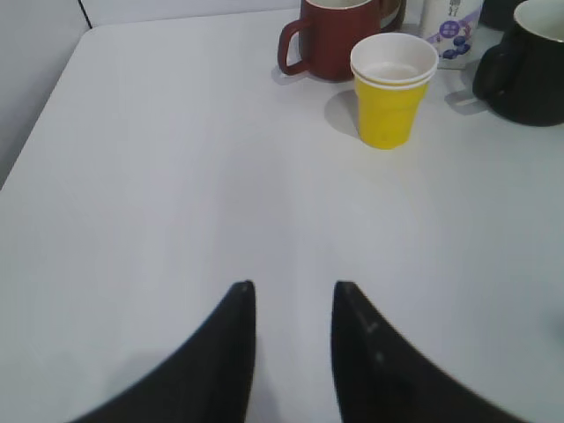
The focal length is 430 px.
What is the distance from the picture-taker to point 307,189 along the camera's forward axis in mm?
379

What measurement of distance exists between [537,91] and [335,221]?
0.217 m

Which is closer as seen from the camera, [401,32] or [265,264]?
[265,264]

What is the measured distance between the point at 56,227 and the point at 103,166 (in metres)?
0.075

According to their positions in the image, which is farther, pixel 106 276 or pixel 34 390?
pixel 106 276

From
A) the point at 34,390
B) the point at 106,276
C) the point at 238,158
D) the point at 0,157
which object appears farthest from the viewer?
the point at 0,157

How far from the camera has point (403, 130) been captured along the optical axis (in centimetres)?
39.3

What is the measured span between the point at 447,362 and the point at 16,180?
1.310 ft

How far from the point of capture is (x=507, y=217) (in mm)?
342

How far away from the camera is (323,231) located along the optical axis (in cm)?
34.6

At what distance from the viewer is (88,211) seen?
38.0 centimetres

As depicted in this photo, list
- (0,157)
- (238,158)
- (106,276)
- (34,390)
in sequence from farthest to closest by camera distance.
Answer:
(0,157), (238,158), (106,276), (34,390)

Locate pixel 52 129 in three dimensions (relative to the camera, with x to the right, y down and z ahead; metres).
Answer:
(-0.243, -0.072, 0.463)

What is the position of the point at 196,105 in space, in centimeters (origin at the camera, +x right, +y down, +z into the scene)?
(-9.3, -10.0, 47.3)

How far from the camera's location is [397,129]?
0.389 metres

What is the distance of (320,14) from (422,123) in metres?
0.148

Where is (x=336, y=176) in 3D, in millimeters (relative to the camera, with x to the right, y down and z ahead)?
(48, -18, 386)

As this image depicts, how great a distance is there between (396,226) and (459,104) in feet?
0.577

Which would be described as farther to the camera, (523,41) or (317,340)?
(523,41)

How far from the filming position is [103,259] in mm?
344

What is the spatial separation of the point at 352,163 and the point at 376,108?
5.3cm

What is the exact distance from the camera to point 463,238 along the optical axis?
332 mm

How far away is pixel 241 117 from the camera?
45.3 centimetres
